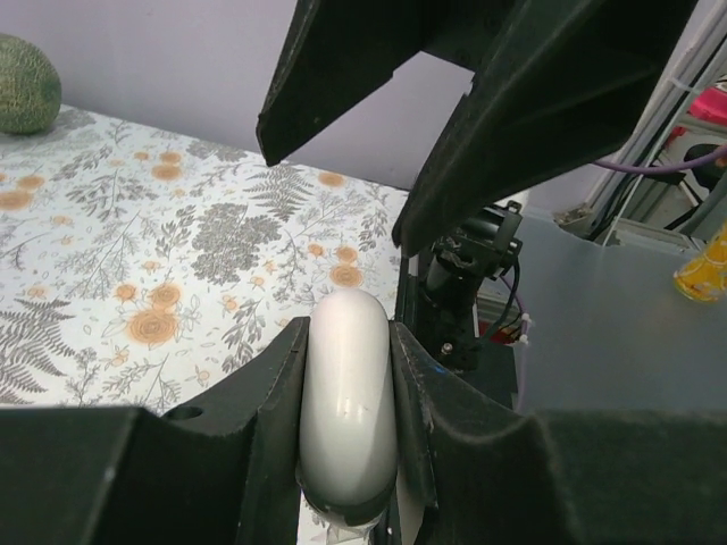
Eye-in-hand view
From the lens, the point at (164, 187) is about 59.7 centimeters away.
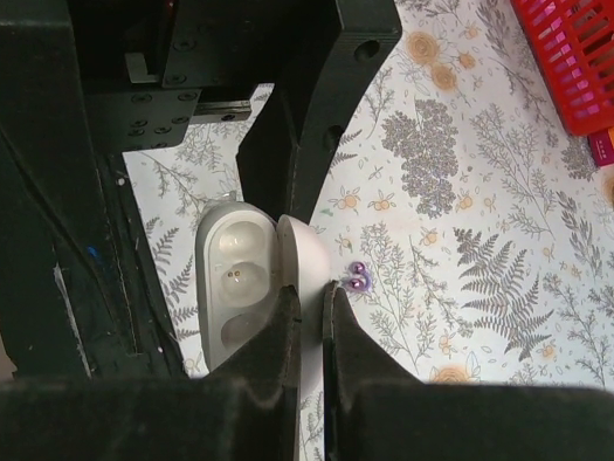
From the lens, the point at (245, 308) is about 15.1 centimeters away.
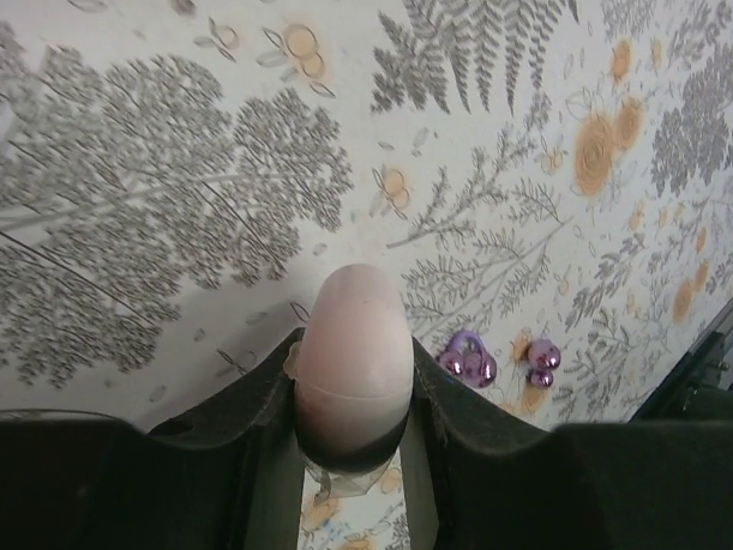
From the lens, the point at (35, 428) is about 3.3 centimeters away.
